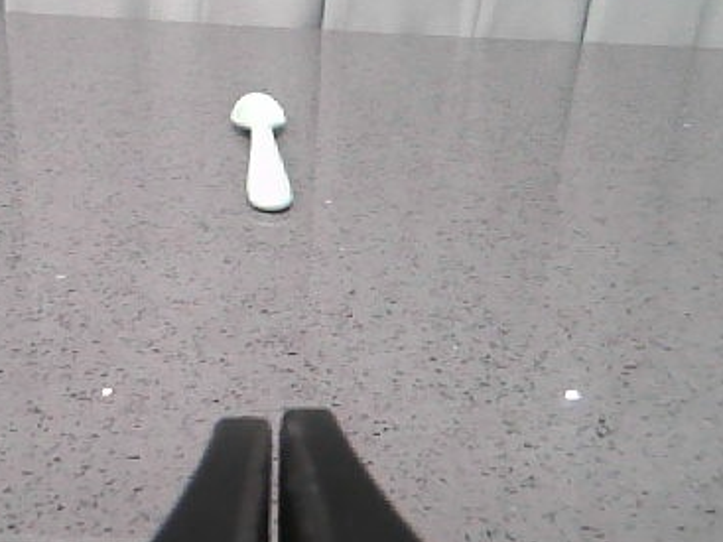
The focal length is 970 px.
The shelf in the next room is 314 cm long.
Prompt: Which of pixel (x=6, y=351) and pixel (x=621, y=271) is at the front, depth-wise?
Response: Pixel (x=6, y=351) is closest.

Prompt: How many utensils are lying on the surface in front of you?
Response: There is one utensil lying on the surface.

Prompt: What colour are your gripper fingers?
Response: My gripper fingers are black.

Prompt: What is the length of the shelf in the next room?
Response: 314 cm

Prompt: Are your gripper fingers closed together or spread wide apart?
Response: My gripper fingers are closed together, with only a thin gap between them.

